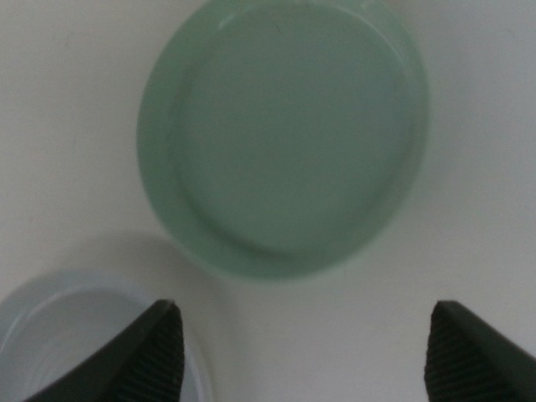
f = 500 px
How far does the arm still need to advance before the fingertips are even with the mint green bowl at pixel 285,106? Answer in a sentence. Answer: Only counting the approach direction, the mint green bowl at pixel 285,106 is forward of the fingertip plane by 0.222 m.
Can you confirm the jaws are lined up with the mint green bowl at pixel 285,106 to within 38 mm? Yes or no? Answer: yes
